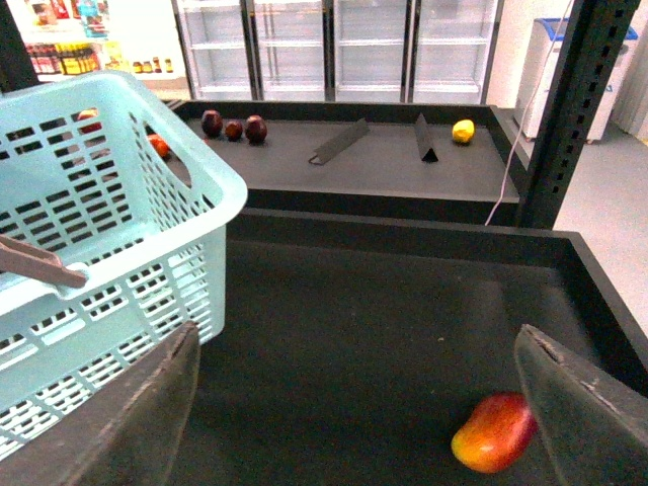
The distance from the camera to the dark desk at (386, 335) is 24.8 inches.
From the viewpoint of this photo, the spot at (79, 84) is 15.7 inches away.
The Euclidean distance from the spot at (485, 278) to the dark desk at (386, 335) measures 9.5 inches.
